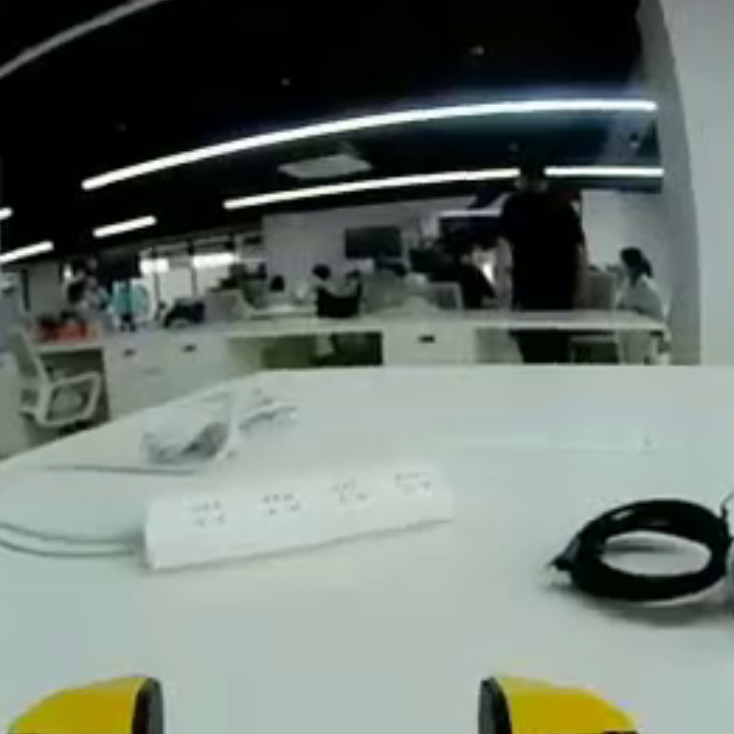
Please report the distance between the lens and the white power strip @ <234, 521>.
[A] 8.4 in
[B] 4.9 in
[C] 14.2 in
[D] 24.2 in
[C]
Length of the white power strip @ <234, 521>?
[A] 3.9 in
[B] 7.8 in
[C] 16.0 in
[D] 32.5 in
[B]
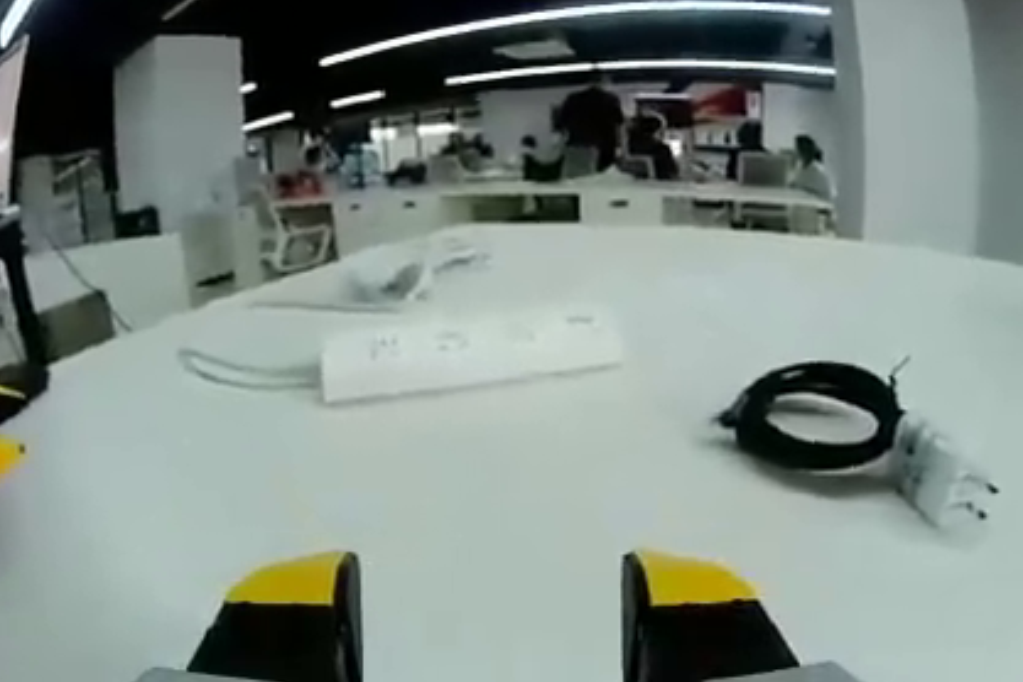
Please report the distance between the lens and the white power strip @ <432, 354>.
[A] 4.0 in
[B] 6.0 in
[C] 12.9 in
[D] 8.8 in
[C]
